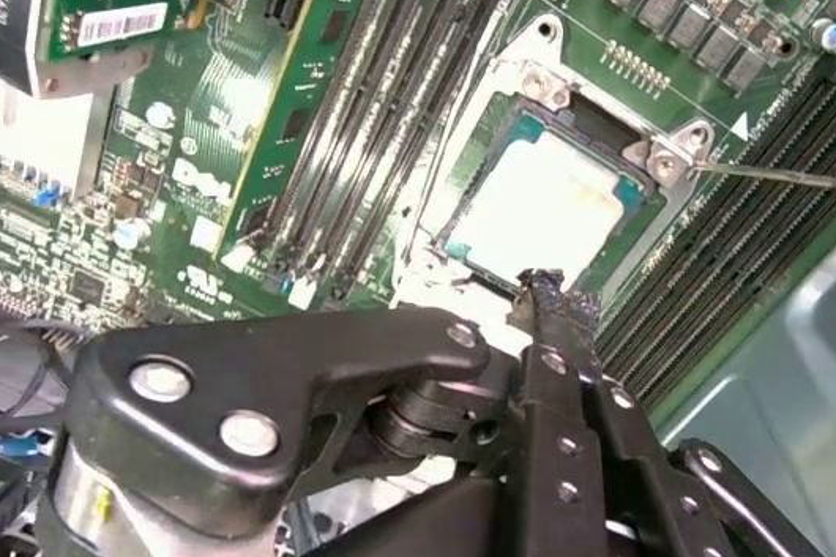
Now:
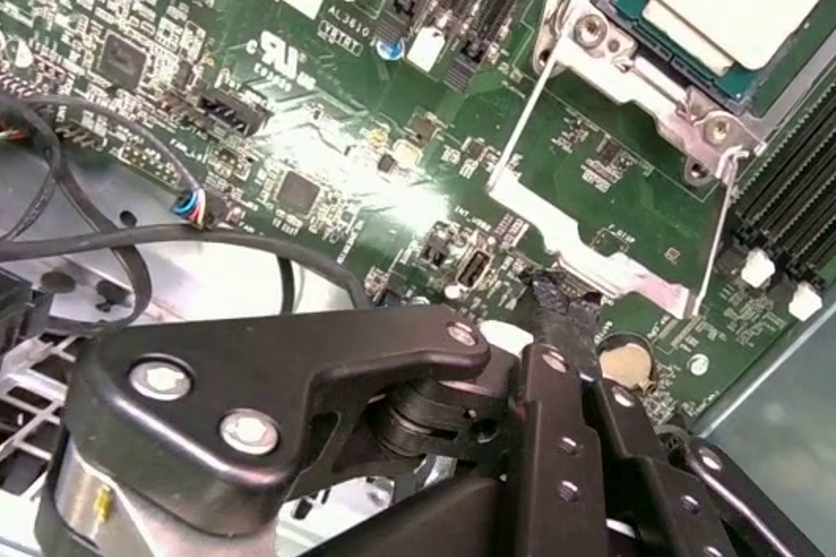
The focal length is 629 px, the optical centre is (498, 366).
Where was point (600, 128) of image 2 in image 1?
hidden
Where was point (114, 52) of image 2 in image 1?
[81, 282]
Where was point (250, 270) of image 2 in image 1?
hidden
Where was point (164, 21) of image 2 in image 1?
[115, 261]
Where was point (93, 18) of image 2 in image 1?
[63, 260]
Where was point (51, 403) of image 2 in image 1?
hidden
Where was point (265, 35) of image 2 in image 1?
[190, 268]
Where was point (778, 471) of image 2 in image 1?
out of view
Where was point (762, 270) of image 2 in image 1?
hidden
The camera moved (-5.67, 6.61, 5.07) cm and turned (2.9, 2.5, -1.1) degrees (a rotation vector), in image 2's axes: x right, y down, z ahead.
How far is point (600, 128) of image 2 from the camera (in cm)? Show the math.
Match in image 1: hidden, so can't triangulate
Depth by eye ≈ 18.5 cm
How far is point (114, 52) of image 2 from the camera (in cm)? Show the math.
Match in image 1: (81, 282)
Lens distortion: small
Corrected for the turn = (81, 282) rotated by (-2.9, -2.5, 1.1) degrees = (44, 304)
Parallax in y = 304 − 52 = 252 px
Pixels from centre = 304 − 366 = -62 px
Depth = (focal length × move down − pixels from centre × move ahead) / parallax = (629 × 6.61 − (-62) × 5.07) / 252 = (4157.69 − (-314.34)) / 252 = 4472.03 / 252 = 17.7 cm
